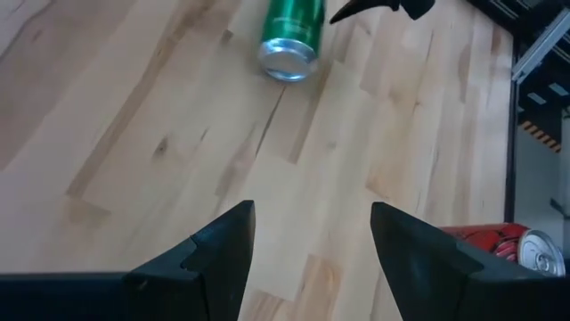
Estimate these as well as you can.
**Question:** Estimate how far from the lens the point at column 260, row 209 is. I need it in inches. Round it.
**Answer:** 11 inches

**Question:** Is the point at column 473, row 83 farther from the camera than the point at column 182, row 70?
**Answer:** yes

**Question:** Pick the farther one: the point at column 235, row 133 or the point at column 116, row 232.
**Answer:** the point at column 235, row 133

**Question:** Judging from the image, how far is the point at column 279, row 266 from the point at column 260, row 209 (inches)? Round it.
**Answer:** 2 inches

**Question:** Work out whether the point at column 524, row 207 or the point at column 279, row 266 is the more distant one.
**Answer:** the point at column 524, row 207

